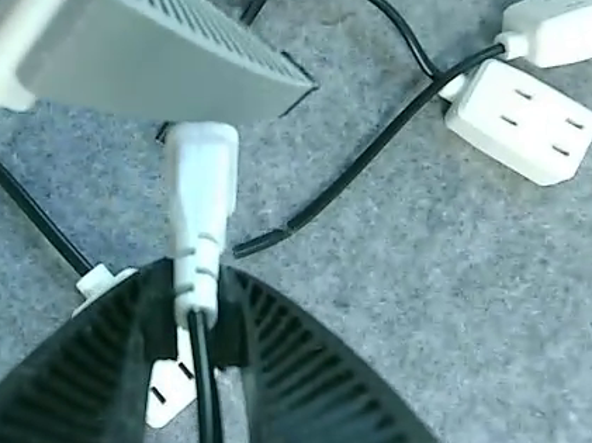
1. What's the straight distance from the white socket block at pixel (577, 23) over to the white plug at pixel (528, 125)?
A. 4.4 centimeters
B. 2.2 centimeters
A.
